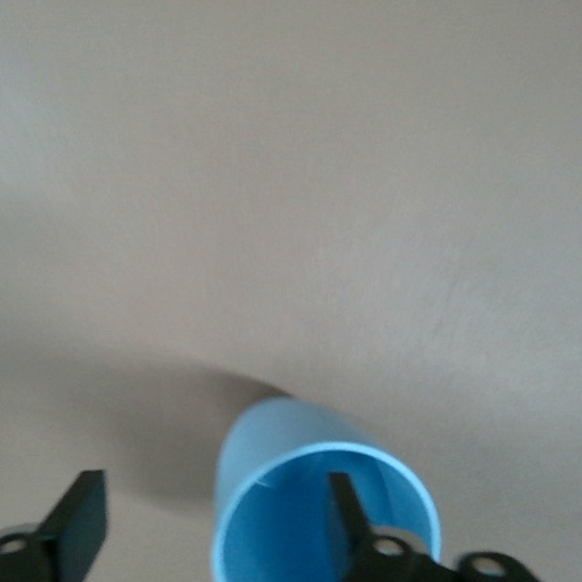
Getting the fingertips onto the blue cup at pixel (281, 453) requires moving 0.8 inches to the right, 0.9 inches up and 0.4 inches back.
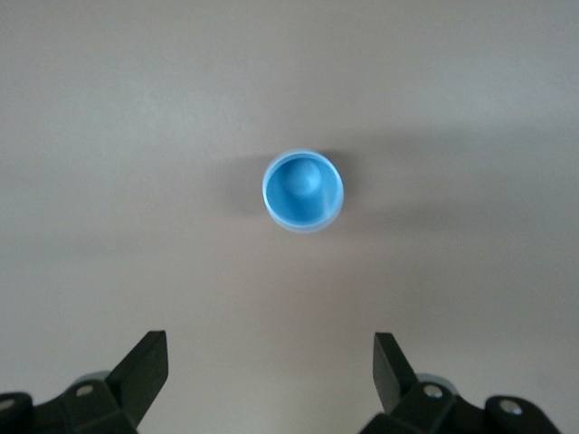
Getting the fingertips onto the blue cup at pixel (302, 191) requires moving 0.9 inches to the right, 2.9 inches up and 11.1 inches forward.
